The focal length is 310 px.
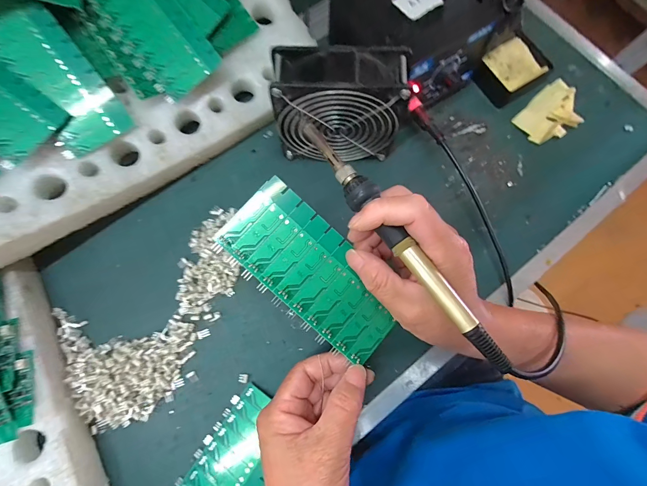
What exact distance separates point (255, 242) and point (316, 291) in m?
0.056

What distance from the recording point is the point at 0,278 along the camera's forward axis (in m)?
0.293

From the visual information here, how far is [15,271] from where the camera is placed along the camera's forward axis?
30.5 cm

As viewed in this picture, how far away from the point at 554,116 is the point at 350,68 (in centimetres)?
27.5

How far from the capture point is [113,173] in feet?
1.002

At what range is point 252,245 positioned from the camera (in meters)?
0.220

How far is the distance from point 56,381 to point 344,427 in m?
0.272

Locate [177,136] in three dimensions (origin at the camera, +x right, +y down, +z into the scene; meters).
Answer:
(-0.153, -0.111, 0.327)

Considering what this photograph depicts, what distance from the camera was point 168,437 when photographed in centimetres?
29.7

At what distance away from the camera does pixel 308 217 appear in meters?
0.227

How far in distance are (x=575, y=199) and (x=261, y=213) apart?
14.06 inches

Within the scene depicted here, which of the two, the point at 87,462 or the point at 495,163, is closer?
the point at 87,462

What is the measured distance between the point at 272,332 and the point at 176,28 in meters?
0.311

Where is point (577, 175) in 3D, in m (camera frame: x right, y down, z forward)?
(0.294, -0.078, 0.362)

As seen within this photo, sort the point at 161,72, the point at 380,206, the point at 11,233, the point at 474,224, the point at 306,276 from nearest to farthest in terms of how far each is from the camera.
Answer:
the point at 380,206 → the point at 306,276 → the point at 11,233 → the point at 161,72 → the point at 474,224

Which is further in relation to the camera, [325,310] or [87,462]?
[87,462]

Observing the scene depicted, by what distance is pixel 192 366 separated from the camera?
31.4cm

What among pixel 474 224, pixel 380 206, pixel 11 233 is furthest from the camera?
pixel 474 224

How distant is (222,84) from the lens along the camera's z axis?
33.7 cm

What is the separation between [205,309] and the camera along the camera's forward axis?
0.323m

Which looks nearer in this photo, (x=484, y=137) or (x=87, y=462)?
(x=87, y=462)

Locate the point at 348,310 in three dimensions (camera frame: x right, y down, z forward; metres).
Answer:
(0.018, 0.049, 0.228)

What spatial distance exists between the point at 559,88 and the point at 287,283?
0.396m
